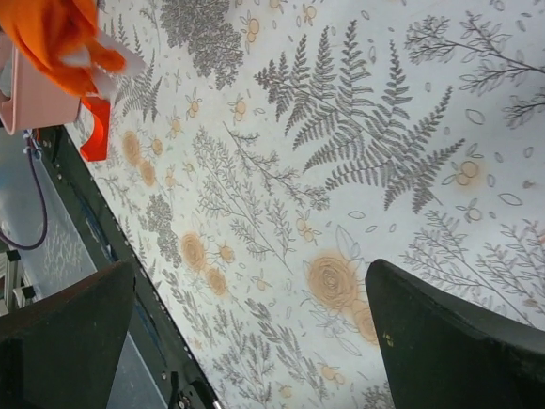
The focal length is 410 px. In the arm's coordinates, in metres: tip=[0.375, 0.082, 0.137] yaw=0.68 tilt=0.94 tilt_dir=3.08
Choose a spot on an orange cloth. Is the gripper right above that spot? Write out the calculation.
Orange cloth: at (45, 17)
Spot straight below the gripper: (414, 202)
Error right in the image ~ -0.158 m
Error up in the image ~ 0.104 m
Image right, in the arm's axes = (cos(yaw), sin(yaw)) = (cos(0.68), sin(0.68)) = (0.778, 0.629)
Image up, in the arm's axes = (-sin(yaw), cos(yaw)) = (-0.629, 0.778)
Move = error right * image right + error up * image up = -0.158 * (0.778, 0.629) + 0.104 * (-0.629, 0.778) = (-0.188, -0.018) m
New position = tip + move = (0.375, 0.082) + (-0.188, -0.018) = (0.187, 0.064) m
Length of the move = sqrt((-0.188)**2 + (-0.018)**2) = 0.189 m
Lined up (within 0.02 m)? 0.189 >= 0.02, so no
